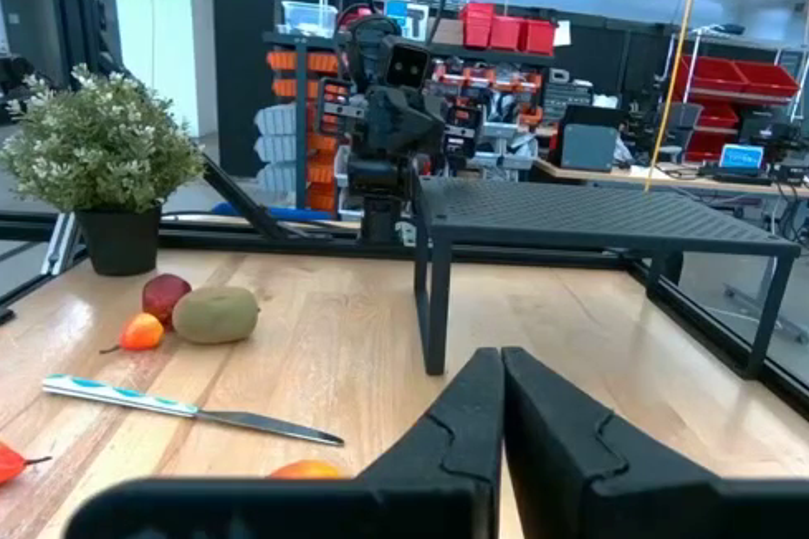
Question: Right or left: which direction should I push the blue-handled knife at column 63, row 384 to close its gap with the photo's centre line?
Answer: right

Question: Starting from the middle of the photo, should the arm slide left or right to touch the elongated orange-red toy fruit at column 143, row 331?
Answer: left

